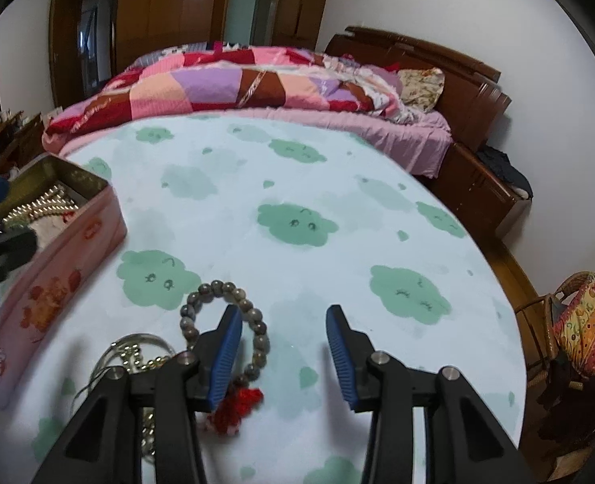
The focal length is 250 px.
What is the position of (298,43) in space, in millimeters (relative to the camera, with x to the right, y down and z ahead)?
(61, -2667, 2517)

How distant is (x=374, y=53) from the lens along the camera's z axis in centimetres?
162.7

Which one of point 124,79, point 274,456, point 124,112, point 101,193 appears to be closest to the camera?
point 274,456

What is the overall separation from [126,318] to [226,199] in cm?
12.9

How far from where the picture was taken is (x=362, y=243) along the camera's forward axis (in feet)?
0.644

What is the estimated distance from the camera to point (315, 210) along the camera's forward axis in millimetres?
214

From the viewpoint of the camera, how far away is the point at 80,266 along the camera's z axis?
11.9cm

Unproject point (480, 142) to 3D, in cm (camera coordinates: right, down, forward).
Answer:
(110.6, -59.8, 108.4)

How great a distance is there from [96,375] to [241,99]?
87.8 centimetres

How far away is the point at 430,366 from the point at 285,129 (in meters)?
0.317

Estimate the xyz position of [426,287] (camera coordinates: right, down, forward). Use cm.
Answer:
(10.3, 3.5, 17.5)

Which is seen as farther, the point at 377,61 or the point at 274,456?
the point at 377,61

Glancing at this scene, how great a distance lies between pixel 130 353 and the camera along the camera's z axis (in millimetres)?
105

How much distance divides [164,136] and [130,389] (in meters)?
0.300

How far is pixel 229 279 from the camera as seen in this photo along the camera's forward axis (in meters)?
0.155

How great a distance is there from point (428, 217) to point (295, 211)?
14.5cm

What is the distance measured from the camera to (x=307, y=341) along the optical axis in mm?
136

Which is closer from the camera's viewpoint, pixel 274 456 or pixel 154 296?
pixel 274 456

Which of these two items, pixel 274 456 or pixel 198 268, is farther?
pixel 198 268

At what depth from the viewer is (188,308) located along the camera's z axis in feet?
0.437

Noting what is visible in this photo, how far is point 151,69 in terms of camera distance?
728 mm

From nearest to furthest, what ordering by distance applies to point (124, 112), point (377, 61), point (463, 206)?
point (124, 112) → point (463, 206) → point (377, 61)

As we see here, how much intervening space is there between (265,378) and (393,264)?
130 millimetres
